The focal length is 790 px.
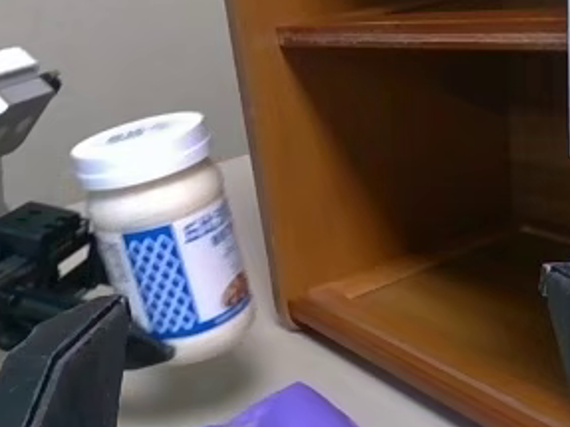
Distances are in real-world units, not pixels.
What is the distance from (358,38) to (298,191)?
89 mm

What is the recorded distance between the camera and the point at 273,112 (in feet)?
1.291

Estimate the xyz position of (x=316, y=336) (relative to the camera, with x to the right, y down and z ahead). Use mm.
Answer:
(17, 66, 418)

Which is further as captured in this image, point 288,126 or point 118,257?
point 288,126

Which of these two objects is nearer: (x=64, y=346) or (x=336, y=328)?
(x=64, y=346)

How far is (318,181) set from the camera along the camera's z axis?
416 millimetres

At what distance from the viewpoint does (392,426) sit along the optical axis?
0.323 m

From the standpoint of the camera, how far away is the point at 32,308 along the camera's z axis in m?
0.307

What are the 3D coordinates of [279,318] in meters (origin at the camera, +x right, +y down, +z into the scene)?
(-0.003, 0.060, 0.443)

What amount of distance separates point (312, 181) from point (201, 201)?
4.70 inches

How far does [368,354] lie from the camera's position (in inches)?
14.51

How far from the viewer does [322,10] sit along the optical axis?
40.1 centimetres

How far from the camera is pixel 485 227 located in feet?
1.599

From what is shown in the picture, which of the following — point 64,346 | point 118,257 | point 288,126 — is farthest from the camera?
point 288,126

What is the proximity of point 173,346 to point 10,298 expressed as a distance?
69mm

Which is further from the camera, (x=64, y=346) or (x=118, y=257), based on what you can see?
(x=118, y=257)

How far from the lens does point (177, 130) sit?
0.303 meters

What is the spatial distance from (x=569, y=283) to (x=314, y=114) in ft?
1.016

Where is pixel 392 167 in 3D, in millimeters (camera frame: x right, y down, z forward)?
(59, -25, 440)

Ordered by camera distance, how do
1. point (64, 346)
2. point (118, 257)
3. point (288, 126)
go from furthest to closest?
point (288, 126), point (118, 257), point (64, 346)

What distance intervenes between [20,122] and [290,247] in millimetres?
152

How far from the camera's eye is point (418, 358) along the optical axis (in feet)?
1.116

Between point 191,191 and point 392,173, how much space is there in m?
0.169
